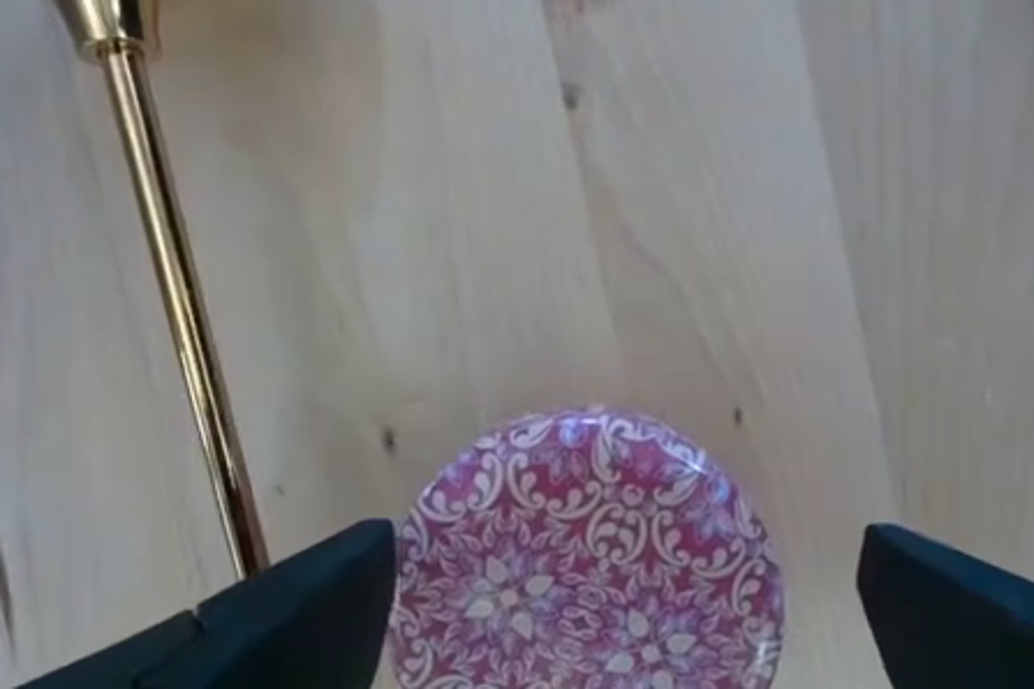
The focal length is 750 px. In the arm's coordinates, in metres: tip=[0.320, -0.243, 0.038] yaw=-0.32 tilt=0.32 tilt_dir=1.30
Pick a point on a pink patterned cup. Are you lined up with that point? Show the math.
Pink patterned cup: pixel (586, 604)
Spot straight below the gripper: (623, 552)
Offset right in the image ~ -0.006 m
Offset up in the image ~ -0.008 m
Image right, in the arm's axes = (cos(yaw), sin(yaw)) = (cos(-0.32), sin(-0.32)) = (0.949, -0.315)
Image up, in the arm's axes = (-sin(yaw), cos(yaw)) = (0.315, 0.949)
Move = offset right * image right + offset up * image up = -0.006 * (0.949, -0.315) + (-0.008) * (0.315, 0.949) = (-0.008, -0.006) m
Goal = tip + move = (0.320, -0.243) + (-0.008, -0.006) = (0.312, -0.249) m
Length of the move = sqrt((-0.008)**2 + (-0.006)**2) = 0.010 m
Lined up (within 0.02 m)? 0.010 < 0.02, so yes
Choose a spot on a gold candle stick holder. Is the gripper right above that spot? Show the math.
Gold candle stick holder: pixel (179, 276)
Spot straight below the gripper: (623, 552)
Offset right in the image ~ -0.070 m
Offset up in the image ~ 0.043 m
Image right, in the arm's axes = (cos(yaw), sin(yaw)) = (cos(-0.32), sin(-0.32)) = (0.949, -0.315)
Image up, in the arm's axes = (-sin(yaw), cos(yaw)) = (0.315, 0.949)
Move = offset right * image right + offset up * image up = -0.070 * (0.949, -0.315) + 0.043 * (0.315, 0.949) = (-0.053, 0.063) m
Goal = tip + move = (0.320, -0.243) + (-0.053, 0.063) = (0.267, -0.180) m
Length of the move = sqrt((-0.053)**2 + 0.063**2) = 0.082 m
Lined up (within 0.02 m)? 0.082 >= 0.02, so no
